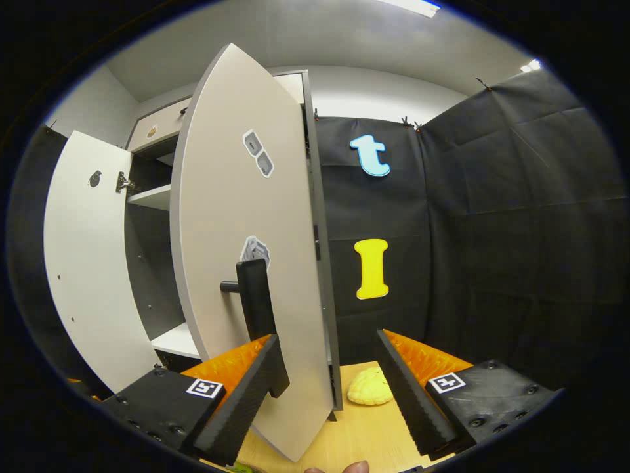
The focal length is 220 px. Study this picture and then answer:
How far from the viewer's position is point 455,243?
809mm

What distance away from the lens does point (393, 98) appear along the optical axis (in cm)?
120.2

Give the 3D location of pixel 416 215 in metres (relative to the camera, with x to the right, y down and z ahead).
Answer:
(0.515, -0.126, 0.980)

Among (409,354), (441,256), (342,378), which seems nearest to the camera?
(409,354)

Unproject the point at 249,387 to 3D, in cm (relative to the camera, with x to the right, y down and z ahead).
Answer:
(-3.3, 8.5, 7.6)

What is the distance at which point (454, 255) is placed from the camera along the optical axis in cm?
81.7

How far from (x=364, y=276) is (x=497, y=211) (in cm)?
67.5

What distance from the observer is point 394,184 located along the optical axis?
982 millimetres

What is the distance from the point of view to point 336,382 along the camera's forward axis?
1.113ft

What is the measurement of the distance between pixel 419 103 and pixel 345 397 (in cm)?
212.9

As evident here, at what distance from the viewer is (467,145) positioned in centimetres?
66.0

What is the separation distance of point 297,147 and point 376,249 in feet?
2.47

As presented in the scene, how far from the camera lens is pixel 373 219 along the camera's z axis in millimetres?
964

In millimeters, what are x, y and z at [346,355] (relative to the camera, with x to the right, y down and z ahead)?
(162, 698, 921)

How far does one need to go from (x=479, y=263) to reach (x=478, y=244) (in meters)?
0.09

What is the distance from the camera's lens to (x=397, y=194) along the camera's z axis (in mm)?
980

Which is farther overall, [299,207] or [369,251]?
[369,251]

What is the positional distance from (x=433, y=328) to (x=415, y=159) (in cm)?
105.4

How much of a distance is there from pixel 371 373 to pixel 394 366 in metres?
0.62

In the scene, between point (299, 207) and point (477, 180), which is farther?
point (477, 180)

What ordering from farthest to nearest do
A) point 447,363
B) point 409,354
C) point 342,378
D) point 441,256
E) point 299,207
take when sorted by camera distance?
point 441,256 → point 342,378 → point 299,207 → point 409,354 → point 447,363

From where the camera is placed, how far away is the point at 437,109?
1267mm

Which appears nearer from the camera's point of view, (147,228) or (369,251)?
(147,228)
